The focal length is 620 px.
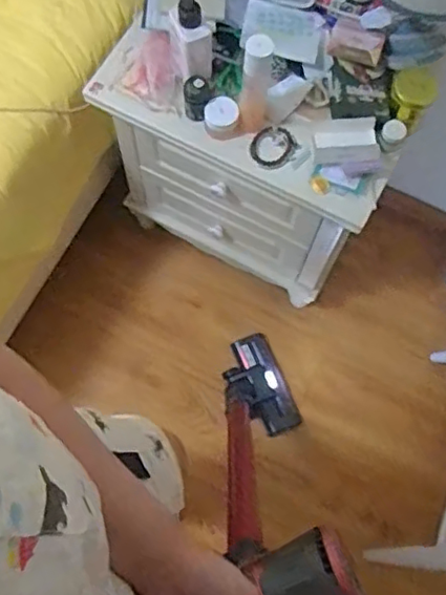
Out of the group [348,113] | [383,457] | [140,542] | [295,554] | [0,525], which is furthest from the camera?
[383,457]

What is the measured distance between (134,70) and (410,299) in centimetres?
80.5

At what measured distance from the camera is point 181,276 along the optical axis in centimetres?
150.4

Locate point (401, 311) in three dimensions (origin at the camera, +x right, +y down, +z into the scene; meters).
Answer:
(0.409, 0.030, 1.443)

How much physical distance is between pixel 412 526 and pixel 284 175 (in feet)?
2.441

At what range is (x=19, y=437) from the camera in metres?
0.262

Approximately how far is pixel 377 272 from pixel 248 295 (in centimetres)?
30.7

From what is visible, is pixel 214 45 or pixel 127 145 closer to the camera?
pixel 214 45

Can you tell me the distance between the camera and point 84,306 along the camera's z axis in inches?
57.62

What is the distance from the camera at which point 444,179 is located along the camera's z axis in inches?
55.95

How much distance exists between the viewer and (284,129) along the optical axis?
1015 mm

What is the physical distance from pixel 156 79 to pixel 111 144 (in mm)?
315

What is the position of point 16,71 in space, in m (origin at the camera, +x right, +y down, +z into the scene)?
(-0.366, -0.400, 1.080)

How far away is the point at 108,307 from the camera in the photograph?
4.827 feet

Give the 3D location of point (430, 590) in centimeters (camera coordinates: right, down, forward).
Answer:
(39.4, 55.6, 121.3)

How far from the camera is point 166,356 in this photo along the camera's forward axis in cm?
145.3

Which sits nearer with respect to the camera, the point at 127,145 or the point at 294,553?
the point at 294,553

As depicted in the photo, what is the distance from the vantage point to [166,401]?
141.1cm

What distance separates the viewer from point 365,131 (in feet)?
3.247

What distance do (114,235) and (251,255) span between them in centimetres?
34.1

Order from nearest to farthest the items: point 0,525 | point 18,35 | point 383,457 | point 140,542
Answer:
point 0,525
point 140,542
point 18,35
point 383,457

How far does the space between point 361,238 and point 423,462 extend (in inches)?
20.55

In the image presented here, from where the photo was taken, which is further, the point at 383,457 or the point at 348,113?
the point at 383,457
